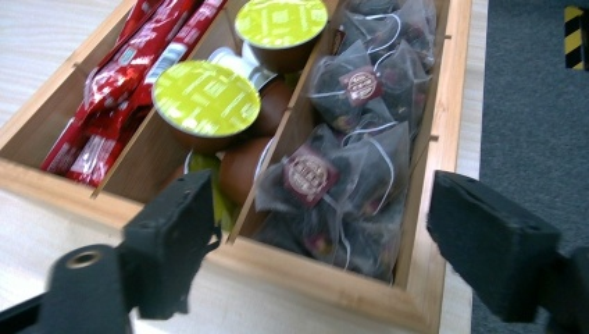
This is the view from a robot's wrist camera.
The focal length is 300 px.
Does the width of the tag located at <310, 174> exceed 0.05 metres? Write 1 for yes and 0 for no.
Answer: 0
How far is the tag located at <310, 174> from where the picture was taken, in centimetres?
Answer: 14.3 centimetres.
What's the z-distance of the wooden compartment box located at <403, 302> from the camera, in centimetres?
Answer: Roughly 10.5 centimetres from the viewpoint.
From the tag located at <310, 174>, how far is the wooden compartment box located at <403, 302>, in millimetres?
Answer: Roughly 66 millimetres in a straight line.
